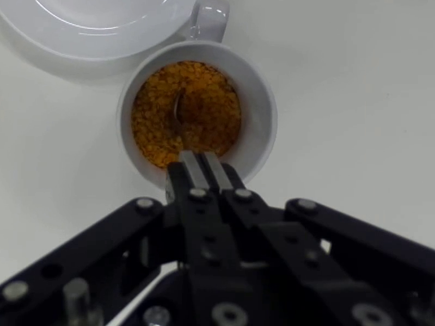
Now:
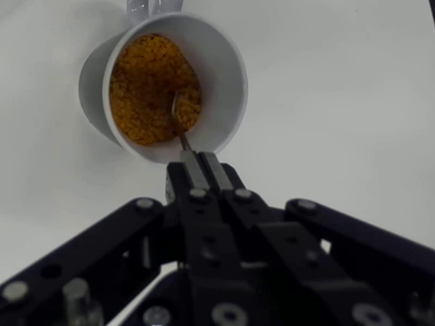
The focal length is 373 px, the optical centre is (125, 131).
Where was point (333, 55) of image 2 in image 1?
out of view
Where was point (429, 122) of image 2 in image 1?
out of view
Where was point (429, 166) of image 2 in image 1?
out of view
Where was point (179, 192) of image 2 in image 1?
on the gripper
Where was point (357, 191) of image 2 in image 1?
out of view
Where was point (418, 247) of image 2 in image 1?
on the gripper
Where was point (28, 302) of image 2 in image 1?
on the gripper
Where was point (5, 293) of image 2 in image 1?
on the gripper
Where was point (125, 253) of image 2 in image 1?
on the gripper
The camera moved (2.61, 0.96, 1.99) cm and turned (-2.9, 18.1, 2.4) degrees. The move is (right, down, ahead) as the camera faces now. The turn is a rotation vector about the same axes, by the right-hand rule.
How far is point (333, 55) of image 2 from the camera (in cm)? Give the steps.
In image 1: out of view, so can't triangulate
Estimated depth ≈ 35.2 cm
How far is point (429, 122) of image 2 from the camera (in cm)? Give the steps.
In image 1: out of view, so can't triangulate
Estimated depth ≈ 39.3 cm
